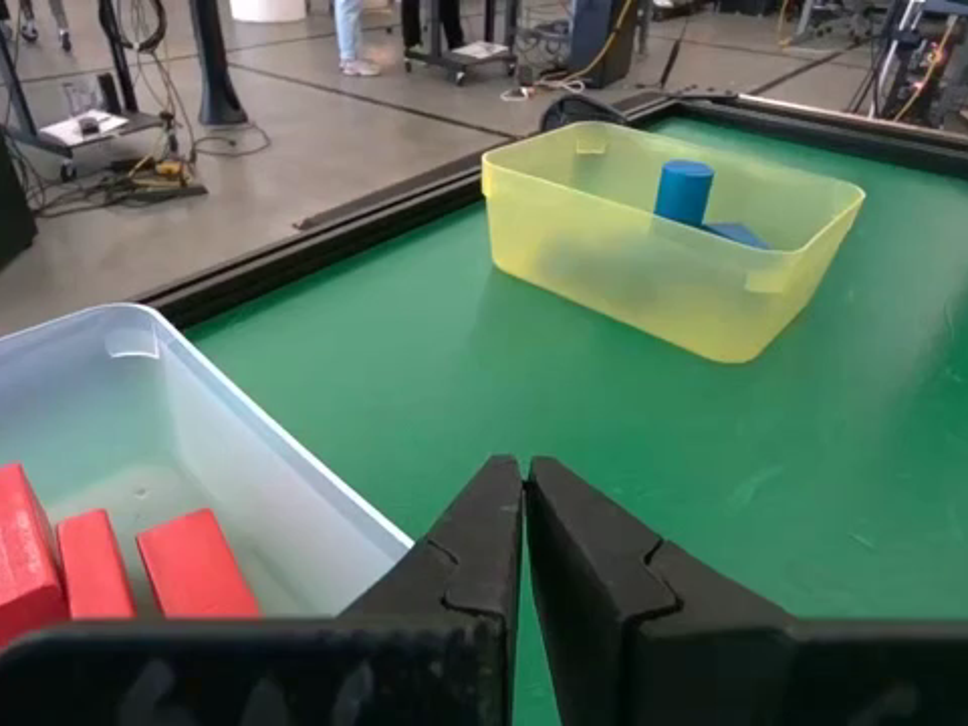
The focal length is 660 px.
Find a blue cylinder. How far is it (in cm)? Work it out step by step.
Location: (686, 174)
Edges: (660, 185), (707, 197)
Apparent size = sqrt((707 - 660)**2 + (197 - 185)**2) = 49 px
Physical size ~ 2.5 cm
Distance from the camera = focal length * physical size / apparent size = 660 * 2.5 / 49 = 33.7 cm
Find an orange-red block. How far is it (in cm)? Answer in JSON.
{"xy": [99, 593], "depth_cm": 18.3}
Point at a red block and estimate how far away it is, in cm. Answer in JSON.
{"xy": [198, 581], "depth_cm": 18.5}
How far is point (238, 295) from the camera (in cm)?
36.9
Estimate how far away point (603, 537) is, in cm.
7.5
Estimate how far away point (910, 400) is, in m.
0.331
